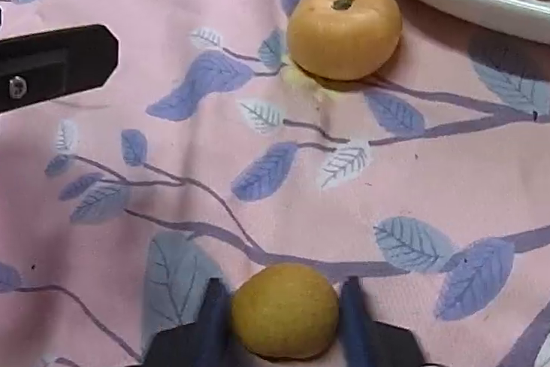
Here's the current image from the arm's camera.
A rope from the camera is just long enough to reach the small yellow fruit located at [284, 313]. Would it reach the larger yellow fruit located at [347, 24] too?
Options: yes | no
no
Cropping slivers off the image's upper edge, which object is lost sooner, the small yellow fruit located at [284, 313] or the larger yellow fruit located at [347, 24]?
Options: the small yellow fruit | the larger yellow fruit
the larger yellow fruit
